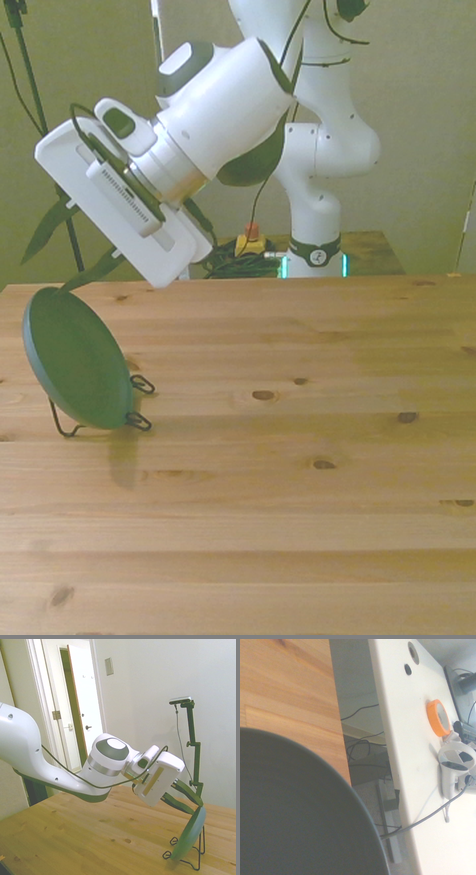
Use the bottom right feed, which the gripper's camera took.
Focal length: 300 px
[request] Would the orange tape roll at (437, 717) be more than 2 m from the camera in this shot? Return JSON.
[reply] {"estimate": false}
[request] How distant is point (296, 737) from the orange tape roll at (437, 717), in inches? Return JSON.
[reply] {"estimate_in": 20.4}
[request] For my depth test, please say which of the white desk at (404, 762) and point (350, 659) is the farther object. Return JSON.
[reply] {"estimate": "point (350, 659)"}
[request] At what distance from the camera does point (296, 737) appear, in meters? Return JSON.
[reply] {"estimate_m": 0.402}
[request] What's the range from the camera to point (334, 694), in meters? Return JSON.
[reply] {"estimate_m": 0.507}
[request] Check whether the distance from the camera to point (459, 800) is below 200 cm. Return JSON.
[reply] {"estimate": true}
